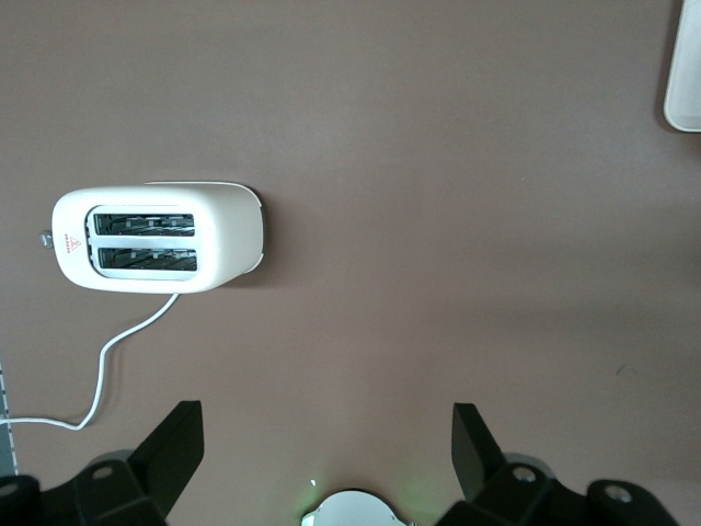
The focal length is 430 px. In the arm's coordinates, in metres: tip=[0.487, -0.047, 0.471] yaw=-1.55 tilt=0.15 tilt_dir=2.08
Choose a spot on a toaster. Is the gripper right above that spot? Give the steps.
Toaster: pixel (159, 238)
Going straight down, the gripper lands at: (388, 259)
Gap right in the picture ≈ -0.269 m
Gap up in the picture ≈ 0.048 m
Picture right, in the arm's axes = (cos(yaw), sin(yaw)) = (cos(-1.55), sin(-1.55)) = (0.021, -1.000)
Picture up, in the arm's axes = (-sin(yaw), cos(yaw)) = (1.000, 0.021)
Move = gap right × picture right + gap up × picture up = -0.269 × (0.021, -1.000) + 0.048 × (1.000, 0.021) = (0.042, 0.270) m
Target = tip + move = (0.487, -0.047) + (0.042, 0.270) = (0.529, 0.223) m
Distance to move = √(0.042² + 0.270²) = 0.273 m
Lined up (within 0.02 m)? 0.273 ≥ 0.02, so no
